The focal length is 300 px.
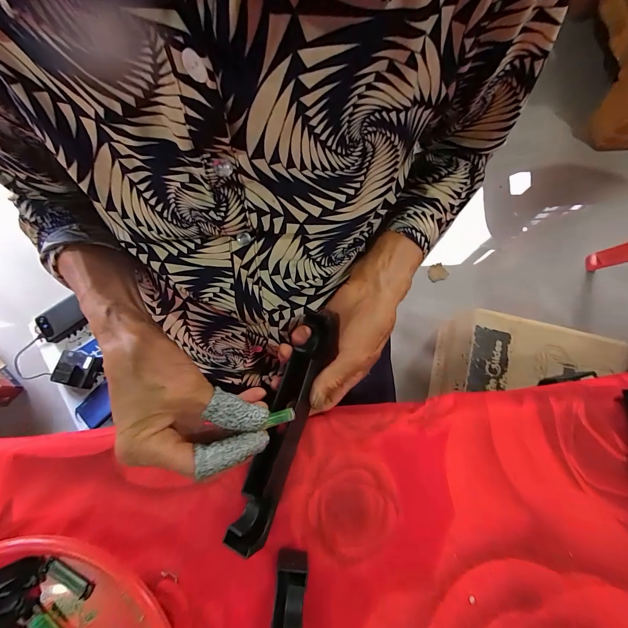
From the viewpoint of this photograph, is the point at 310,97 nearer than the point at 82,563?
Yes

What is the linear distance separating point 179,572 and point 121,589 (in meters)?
0.044

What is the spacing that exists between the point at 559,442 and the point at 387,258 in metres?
0.240

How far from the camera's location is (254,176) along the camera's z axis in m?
0.193

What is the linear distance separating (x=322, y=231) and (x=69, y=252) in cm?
22.2

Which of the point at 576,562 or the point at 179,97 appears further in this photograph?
the point at 576,562

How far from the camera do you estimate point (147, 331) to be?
0.663 ft

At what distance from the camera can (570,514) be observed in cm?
26.8

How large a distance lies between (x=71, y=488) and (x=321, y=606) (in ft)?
0.784

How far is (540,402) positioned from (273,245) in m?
0.305

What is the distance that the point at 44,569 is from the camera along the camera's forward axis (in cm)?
24.3

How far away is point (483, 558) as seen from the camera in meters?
0.258

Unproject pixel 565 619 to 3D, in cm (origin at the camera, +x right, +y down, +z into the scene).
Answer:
(20.9, 25.4, 24.6)

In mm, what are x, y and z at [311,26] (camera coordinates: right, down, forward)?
(-1, -128, 132)

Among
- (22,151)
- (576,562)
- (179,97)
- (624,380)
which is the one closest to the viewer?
(179,97)

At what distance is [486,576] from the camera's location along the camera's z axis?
0.254 m

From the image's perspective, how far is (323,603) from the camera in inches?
9.49

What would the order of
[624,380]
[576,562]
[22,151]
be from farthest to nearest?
[624,380], [576,562], [22,151]

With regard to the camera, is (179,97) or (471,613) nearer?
(179,97)

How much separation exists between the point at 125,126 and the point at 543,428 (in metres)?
0.409

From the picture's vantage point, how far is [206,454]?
0.192m

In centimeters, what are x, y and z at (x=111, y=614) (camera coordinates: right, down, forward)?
(-16.0, 23.8, 23.4)

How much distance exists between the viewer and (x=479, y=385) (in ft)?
1.984
